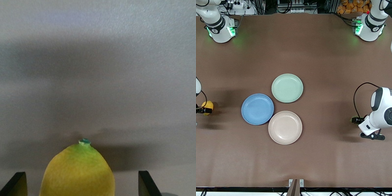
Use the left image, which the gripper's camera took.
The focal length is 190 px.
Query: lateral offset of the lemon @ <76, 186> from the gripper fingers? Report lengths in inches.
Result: 0.1in left.
